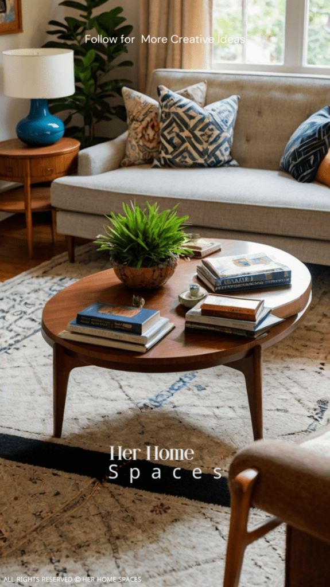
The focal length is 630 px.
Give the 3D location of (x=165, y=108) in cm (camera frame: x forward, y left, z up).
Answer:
(351, 0, 103)

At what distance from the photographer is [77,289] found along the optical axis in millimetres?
2076

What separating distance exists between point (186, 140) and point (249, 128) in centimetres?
40

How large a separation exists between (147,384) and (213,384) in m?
0.24

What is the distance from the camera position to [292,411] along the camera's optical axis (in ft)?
6.79

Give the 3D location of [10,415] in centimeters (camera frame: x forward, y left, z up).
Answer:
(208, 51, -40)

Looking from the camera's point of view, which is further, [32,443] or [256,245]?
[256,245]

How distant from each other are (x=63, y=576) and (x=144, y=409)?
73cm

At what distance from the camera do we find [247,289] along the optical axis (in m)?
1.99

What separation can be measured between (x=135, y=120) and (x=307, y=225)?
4.32 ft

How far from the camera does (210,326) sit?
5.77 feet

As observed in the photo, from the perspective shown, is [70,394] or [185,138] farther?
[185,138]

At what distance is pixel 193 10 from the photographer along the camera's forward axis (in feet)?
13.0

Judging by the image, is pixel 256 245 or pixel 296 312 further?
pixel 256 245

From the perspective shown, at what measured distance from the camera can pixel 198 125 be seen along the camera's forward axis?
3467mm

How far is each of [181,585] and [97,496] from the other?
1.25 ft

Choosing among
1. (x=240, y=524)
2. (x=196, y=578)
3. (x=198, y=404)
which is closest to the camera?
(x=240, y=524)

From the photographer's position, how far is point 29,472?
70.8 inches

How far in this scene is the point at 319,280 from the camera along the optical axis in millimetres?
3188

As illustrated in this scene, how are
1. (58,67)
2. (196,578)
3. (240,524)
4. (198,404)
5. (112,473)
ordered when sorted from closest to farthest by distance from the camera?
(240,524), (196,578), (112,473), (198,404), (58,67)

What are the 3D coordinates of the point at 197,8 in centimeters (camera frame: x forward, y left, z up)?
(395, -20, 179)

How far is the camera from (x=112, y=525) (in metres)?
1.59

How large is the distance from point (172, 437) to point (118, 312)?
47cm
